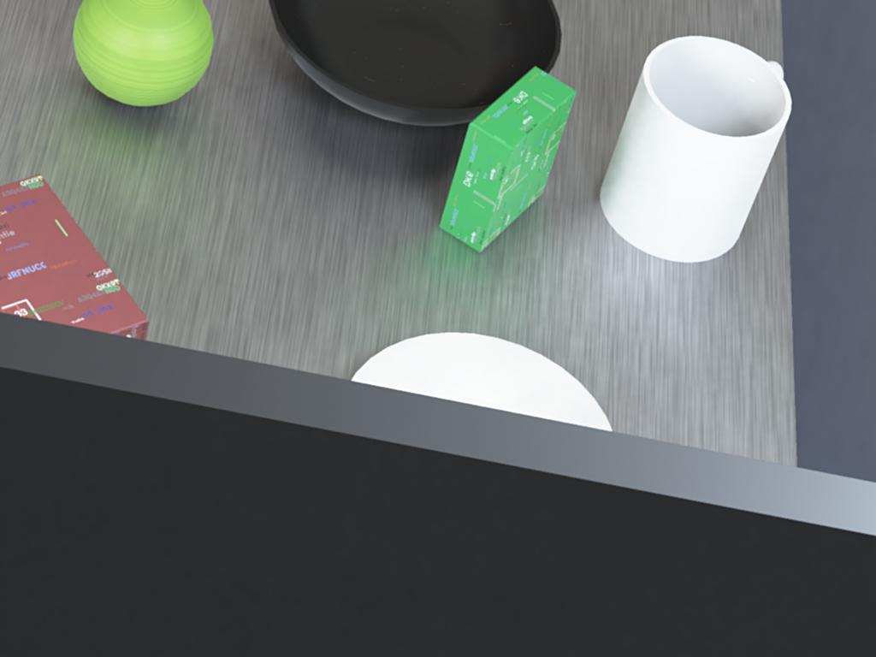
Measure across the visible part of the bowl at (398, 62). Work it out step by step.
Physical size: about 15.6 cm
Edges: (297, 62), (554, 62)
Size in pixels = 554 - 297 = 257 px
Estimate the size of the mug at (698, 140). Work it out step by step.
Physical size: about 13.1 cm
Edges: (656, 256), (733, 44)
Size in pixels = sqrt((733 - 656)^2 + (256 - 44)^2) = 226 px
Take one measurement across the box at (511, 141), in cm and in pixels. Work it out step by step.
Physical size: about 10.9 cm
Edges: (475, 249), (536, 67)
Size in pixels = sqrt((536 - 475)^2 + (249 - 67)^2) = 192 px
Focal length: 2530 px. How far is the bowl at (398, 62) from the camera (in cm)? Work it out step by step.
Distance = focal length * physical size / size in pixels = 2530 * 15.6 / 257 = 153.6 cm
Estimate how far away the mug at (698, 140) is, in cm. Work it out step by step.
Distance = focal length * physical size / size in pixels = 2530 * 13.1 / 226 = 146.7 cm
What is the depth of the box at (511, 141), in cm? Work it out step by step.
Distance = focal length * physical size / size in pixels = 2530 * 10.9 / 192 = 143.6 cm
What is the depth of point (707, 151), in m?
1.417
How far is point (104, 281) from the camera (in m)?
1.272
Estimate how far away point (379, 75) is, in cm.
153.1
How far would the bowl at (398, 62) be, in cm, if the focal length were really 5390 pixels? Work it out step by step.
Distance = focal length * physical size / size in pixels = 5390 * 15.6 / 257 = 327.2 cm
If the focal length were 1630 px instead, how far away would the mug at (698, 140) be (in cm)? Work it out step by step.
Distance = focal length * physical size / size in pixels = 1630 * 13.1 / 226 = 94.5 cm
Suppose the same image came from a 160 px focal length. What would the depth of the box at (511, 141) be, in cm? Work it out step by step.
Distance = focal length * physical size / size in pixels = 160 * 10.9 / 192 = 9.1 cm
